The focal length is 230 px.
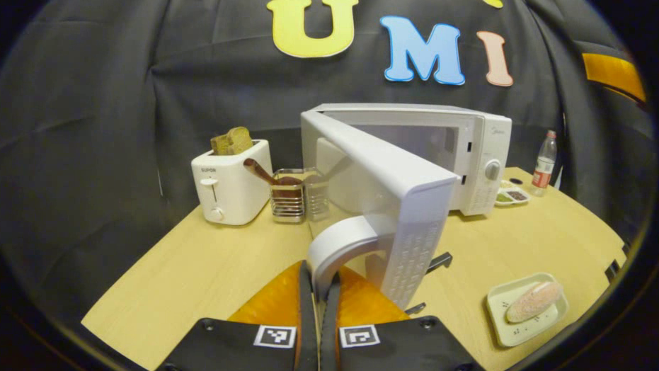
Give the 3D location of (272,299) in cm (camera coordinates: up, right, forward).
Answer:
(-6.5, -2.7, 9.7)

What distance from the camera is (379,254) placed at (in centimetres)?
11.5

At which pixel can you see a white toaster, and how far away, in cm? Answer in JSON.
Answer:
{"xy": [231, 188], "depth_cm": 45.0}

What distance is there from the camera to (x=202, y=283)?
30.8 centimetres

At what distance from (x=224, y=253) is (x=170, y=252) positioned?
0.124m

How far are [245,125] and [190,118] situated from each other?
0.766 feet

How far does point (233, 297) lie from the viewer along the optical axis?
0.960 ft

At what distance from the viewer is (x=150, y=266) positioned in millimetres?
310

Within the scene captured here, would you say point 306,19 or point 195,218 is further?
point 306,19

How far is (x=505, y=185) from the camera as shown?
0.594m

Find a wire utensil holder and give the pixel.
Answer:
(288, 195)

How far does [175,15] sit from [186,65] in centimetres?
30.7

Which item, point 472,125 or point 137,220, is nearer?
point 472,125

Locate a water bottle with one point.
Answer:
[544,160]

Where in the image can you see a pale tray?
(505, 325)

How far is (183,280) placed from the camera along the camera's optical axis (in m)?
0.304

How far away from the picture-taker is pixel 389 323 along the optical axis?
72 millimetres

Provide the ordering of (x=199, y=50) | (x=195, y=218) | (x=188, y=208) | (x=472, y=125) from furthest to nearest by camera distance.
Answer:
(x=188, y=208)
(x=199, y=50)
(x=195, y=218)
(x=472, y=125)

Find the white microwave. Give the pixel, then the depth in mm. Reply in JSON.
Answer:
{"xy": [466, 141], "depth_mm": 422}

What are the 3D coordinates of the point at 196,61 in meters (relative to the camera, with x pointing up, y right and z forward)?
(0.521, -0.507, 0.627)

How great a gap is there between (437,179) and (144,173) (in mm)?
933

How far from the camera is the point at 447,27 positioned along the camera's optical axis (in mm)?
646
